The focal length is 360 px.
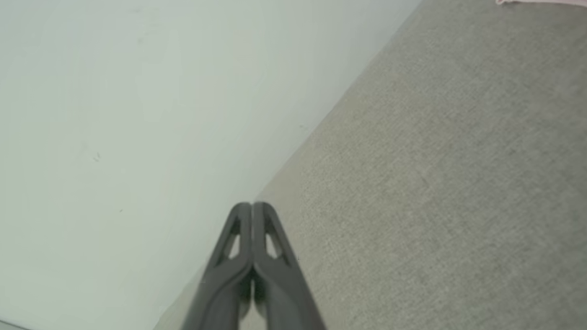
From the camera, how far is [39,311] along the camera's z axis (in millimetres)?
909

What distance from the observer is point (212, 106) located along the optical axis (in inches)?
25.30

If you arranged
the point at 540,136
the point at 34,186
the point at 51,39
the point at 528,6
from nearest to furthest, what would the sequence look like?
the point at 540,136, the point at 528,6, the point at 51,39, the point at 34,186

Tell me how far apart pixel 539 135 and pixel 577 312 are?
90 mm

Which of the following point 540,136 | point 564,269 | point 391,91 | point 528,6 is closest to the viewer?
point 564,269

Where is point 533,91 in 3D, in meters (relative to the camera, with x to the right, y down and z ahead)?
(0.131, -0.040, 0.211)

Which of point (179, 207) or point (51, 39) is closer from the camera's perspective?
point (51, 39)

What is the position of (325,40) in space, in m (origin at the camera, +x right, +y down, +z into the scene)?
(0.050, -0.204, 0.604)

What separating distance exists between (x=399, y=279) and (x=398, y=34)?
0.287 metres

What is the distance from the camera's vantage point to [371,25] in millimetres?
597

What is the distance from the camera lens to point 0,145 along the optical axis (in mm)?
650

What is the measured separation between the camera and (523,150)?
7.76 inches

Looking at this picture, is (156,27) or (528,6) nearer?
(528,6)

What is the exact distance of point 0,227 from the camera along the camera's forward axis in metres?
0.748

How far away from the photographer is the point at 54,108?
2.035ft

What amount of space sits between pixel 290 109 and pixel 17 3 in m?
0.488

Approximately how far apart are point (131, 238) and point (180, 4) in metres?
0.527

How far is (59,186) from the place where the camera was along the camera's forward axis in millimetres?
704

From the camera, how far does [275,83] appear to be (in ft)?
2.071

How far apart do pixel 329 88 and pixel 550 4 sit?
0.421 meters

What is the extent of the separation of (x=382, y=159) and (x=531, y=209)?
121mm

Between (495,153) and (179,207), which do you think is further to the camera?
(179,207)

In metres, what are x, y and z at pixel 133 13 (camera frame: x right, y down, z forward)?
(-0.257, -0.246, 0.555)
